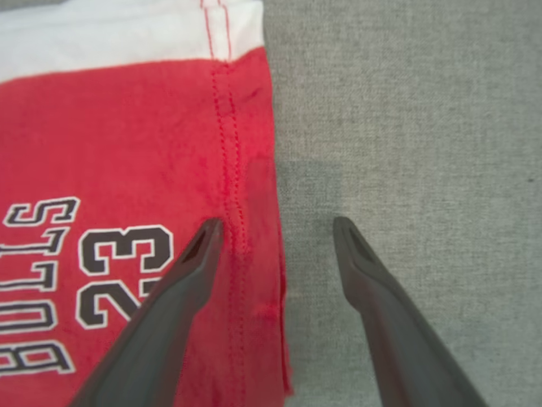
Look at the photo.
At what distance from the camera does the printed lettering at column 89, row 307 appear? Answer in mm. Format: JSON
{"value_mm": 91}

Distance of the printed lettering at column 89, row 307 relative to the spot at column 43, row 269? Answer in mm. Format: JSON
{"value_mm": 21}

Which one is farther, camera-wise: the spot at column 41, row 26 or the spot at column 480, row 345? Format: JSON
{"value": "spot at column 480, row 345"}

